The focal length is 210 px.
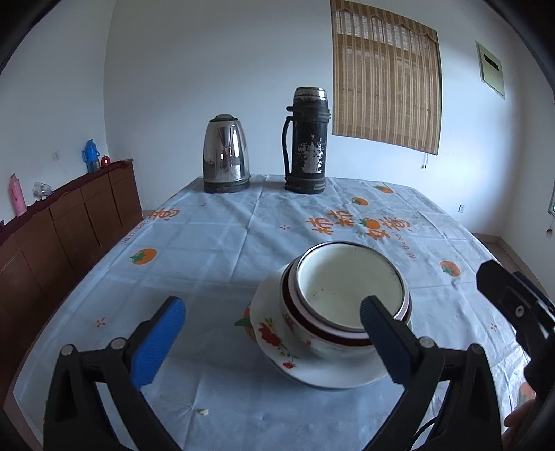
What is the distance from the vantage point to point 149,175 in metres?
2.060

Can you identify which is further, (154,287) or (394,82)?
(394,82)

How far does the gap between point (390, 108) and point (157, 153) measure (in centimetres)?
238.9

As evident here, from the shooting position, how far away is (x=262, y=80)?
148.8 cm

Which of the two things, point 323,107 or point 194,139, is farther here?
point 194,139

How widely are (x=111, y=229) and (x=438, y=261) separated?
2.509 metres

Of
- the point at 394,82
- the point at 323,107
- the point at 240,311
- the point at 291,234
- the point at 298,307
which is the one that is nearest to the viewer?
the point at 298,307

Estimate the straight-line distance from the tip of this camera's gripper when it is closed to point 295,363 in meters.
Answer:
0.085

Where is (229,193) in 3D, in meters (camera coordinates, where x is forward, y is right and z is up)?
(0.638, -0.129, 0.136)

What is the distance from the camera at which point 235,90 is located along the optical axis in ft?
5.081

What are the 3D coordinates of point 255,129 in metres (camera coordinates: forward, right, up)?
(1.731, -0.141, 0.964)

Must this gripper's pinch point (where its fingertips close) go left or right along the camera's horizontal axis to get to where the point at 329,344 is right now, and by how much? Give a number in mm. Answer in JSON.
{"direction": "right", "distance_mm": 43}

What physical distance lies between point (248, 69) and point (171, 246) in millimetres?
1832

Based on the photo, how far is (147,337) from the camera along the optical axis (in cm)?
7.0

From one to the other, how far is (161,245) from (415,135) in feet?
7.355

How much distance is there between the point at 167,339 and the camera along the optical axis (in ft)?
0.274

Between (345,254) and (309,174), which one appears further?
(309,174)

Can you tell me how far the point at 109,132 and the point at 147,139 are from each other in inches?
26.79

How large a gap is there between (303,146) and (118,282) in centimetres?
56.9

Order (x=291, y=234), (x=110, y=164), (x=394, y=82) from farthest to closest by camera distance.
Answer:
(x=110, y=164) > (x=394, y=82) > (x=291, y=234)

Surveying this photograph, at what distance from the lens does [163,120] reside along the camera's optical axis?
172.6cm

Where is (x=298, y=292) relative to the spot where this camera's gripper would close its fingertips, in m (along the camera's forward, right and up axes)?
(0.039, 0.022, -0.011)

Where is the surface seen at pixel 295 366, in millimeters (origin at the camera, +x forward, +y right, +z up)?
(157, 21, -111)

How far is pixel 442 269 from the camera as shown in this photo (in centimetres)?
31.7

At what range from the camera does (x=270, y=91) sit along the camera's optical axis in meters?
1.536

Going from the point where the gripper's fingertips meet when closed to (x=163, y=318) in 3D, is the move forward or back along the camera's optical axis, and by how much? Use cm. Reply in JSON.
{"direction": "back", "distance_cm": 4.6}

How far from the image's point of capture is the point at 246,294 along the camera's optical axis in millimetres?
285
